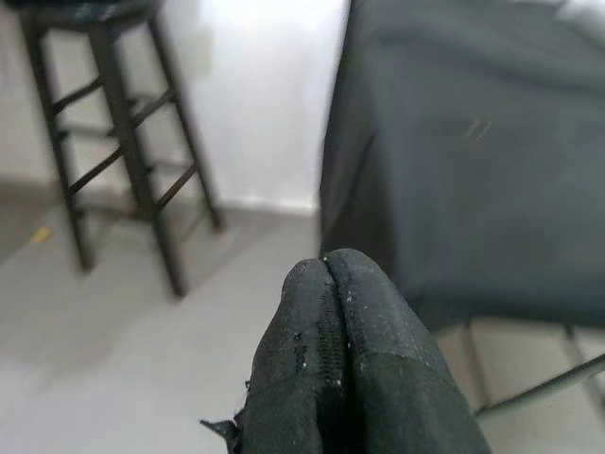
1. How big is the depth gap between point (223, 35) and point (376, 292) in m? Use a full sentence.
The depth offset of point (223, 35) relative to point (376, 292) is 0.781 meters.
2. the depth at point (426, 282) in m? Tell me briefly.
Point (426, 282) lies at roughly 0.195 meters from the camera.
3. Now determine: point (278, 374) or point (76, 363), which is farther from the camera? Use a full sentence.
Checking point (278, 374) against point (76, 363), the farther from the camera turns out to be point (76, 363).
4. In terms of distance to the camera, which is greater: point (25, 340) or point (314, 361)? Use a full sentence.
Of point (25, 340) and point (314, 361), the more remote from the camera is point (25, 340).
